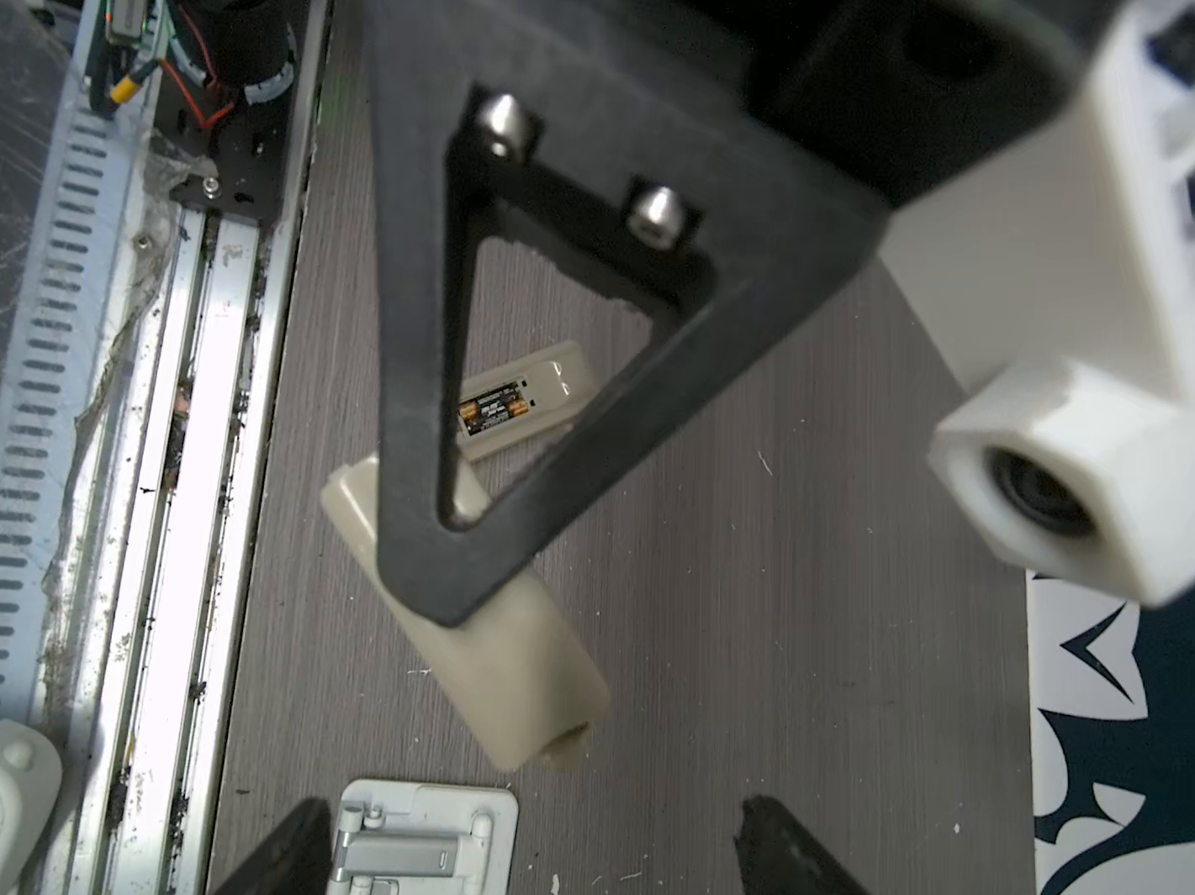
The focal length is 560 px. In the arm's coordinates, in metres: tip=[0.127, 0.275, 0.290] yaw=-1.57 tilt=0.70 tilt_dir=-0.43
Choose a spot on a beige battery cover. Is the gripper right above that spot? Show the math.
Beige battery cover: pixel (513, 675)
Going straight down, the gripper lands at: (388, 660)
Gap right in the picture ≈ -0.005 m, ignoring height (the point only appears right of the landing spot because of the viewpoint)
Gap up in the picture ≈ 0.023 m, ignoring height (the point only appears below the landing spot because of the viewpoint)
Picture right, in the arm's axes = (cos(yaw), sin(yaw)) = (cos(-1.57), sin(-1.57)) = (0.001, -1.000)
Picture up, in the arm's axes = (-sin(yaw), cos(yaw)) = (1.000, 0.001)
Move = gap right · picture right + gap up · picture up = -0.005 · (0.001, -1.000) + 0.023 · (1.000, 0.001) = (0.023, 0.005) m
Goal = tip + move = (0.127, 0.275) + (0.023, 0.005) = (0.150, 0.280) m
Distance to move = √(0.023² + 0.005²) = 0.024 m
Lined up (within 0.02 m)? 0.024 ≥ 0.02, so no
